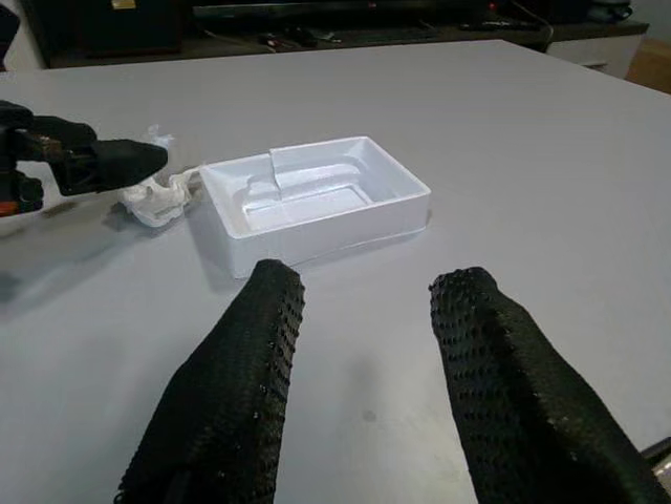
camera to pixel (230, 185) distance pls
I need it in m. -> 0.313
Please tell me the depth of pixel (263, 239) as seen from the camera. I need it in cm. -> 24.9
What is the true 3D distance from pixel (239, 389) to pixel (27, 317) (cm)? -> 22.2
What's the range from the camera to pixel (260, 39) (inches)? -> 45.3
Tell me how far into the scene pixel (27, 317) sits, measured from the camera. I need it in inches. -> 8.8
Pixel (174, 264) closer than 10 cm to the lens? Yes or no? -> No.
